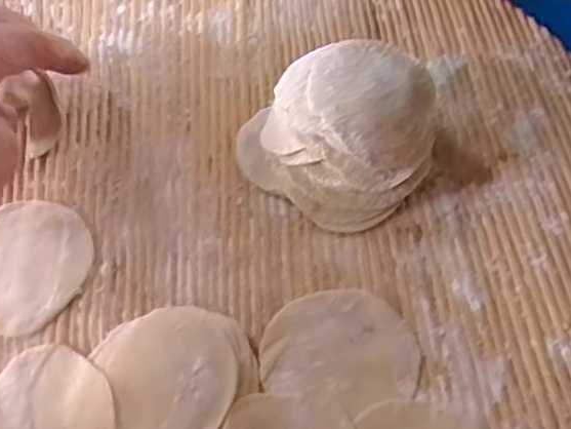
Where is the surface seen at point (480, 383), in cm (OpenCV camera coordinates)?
(7.9, 6.9, 27.7)

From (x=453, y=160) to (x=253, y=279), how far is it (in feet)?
0.375

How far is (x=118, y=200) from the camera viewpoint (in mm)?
324

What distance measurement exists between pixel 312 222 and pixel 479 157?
3.55 inches

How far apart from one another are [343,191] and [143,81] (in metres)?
0.131

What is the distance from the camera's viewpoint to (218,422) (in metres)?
0.261

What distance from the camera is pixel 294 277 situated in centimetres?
30.4

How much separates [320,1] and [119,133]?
0.456ft

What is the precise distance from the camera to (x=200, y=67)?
0.367 meters

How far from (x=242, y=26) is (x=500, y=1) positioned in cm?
14.7

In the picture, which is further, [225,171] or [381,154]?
[225,171]

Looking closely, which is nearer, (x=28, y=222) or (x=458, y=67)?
(x=28, y=222)

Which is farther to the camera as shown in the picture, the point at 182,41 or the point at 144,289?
the point at 182,41

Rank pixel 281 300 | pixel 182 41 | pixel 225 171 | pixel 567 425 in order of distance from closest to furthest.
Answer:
pixel 567 425 < pixel 281 300 < pixel 225 171 < pixel 182 41

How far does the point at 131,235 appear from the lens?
31.5cm

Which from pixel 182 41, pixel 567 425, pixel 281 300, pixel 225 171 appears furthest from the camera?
pixel 182 41

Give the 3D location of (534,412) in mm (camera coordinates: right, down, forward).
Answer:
(99, 79, 270)

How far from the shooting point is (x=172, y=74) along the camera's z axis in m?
0.365

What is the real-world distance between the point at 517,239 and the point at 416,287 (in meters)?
0.053

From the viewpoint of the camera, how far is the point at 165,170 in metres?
0.334

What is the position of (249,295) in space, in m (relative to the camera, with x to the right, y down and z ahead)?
(-0.016, 0.035, 0.300)

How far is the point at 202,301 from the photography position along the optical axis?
0.298 metres

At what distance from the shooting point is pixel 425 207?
0.319m
